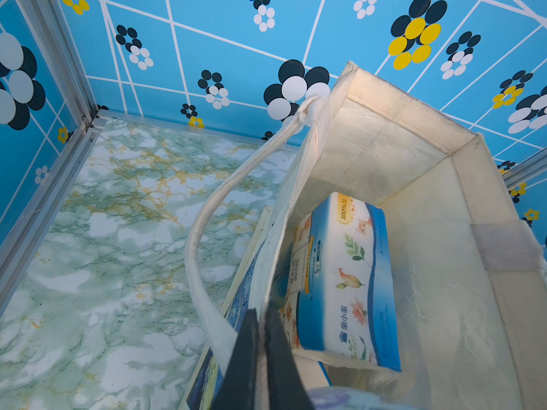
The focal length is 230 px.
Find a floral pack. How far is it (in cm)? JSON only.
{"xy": [338, 311], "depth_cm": 18.4}
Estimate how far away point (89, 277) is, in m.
0.336
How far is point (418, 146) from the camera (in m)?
0.245
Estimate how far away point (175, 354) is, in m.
0.313
